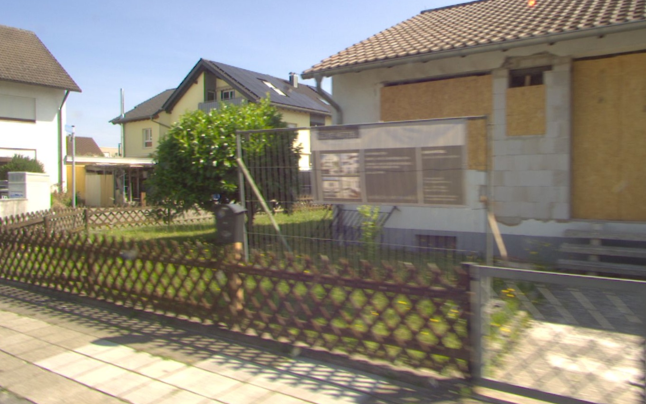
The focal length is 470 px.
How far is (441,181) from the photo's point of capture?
4.89 meters

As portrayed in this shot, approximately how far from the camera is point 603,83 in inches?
270

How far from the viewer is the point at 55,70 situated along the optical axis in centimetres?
2921

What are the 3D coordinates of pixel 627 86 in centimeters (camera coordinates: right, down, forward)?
(464, -169, 669)

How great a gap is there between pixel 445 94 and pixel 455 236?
96.4 inches

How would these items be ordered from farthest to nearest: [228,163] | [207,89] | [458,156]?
[207,89] → [228,163] → [458,156]

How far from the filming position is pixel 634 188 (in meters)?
6.69

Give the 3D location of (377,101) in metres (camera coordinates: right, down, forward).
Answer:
(1.06, -1.88, 8.92)

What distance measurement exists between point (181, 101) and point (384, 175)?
3891cm

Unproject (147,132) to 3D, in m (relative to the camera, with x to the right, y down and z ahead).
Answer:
(-15.57, -6.00, 43.16)

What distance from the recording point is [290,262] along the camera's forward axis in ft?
23.5

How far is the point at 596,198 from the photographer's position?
700 cm

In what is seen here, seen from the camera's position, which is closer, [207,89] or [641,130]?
[641,130]

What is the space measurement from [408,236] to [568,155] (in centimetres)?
309

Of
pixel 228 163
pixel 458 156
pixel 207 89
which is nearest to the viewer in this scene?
pixel 458 156

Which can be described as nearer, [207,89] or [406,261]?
[406,261]

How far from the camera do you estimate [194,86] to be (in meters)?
39.9

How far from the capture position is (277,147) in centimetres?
854

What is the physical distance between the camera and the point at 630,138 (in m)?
6.70

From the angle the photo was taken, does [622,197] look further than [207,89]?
No

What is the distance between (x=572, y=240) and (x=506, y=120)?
212 cm

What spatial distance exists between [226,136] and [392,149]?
13.7 feet

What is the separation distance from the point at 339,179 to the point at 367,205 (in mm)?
472
